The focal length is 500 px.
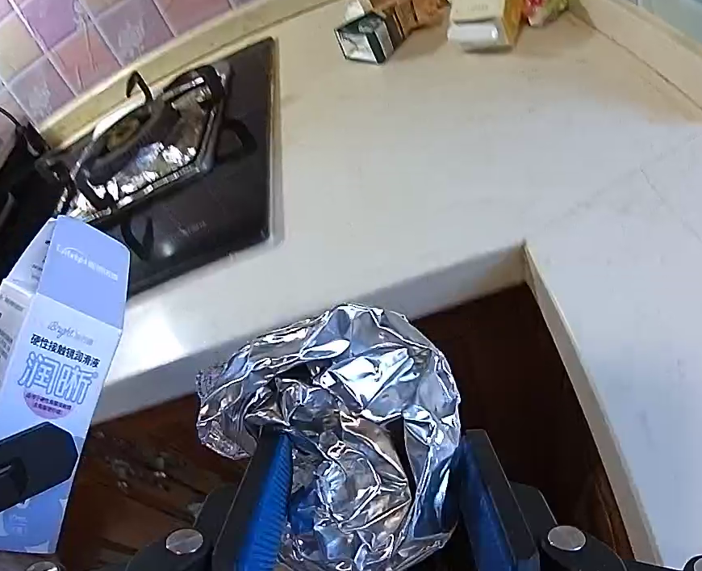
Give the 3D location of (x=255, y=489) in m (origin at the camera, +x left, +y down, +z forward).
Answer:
(0.018, 0.037, 0.086)

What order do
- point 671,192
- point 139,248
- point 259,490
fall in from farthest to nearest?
1. point 139,248
2. point 671,192
3. point 259,490

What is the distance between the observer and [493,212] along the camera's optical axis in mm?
313

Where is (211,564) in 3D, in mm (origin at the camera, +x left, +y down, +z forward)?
(22, 43, 68)

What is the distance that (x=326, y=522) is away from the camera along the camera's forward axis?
0.345ft

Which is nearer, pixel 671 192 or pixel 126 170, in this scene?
pixel 671 192

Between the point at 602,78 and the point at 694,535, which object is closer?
the point at 694,535

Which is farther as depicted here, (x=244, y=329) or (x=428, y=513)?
(x=244, y=329)

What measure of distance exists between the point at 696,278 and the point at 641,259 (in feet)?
0.113

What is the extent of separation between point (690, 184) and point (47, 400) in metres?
0.352

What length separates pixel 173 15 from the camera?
0.697 m

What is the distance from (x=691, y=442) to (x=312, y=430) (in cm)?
18.6

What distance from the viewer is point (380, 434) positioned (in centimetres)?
10.7

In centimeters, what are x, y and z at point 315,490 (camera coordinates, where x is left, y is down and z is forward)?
(0.8, 4.7, 10.8)

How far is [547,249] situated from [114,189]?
44.1cm

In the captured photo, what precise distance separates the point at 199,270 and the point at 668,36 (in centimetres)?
43.2

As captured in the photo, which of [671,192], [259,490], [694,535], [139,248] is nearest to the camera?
[259,490]

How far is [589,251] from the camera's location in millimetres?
267

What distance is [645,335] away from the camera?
0.735 ft

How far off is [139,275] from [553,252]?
0.326m

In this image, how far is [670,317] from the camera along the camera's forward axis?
8.76 inches

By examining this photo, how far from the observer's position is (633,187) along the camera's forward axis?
0.924 feet

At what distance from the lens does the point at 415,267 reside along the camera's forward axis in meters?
0.314
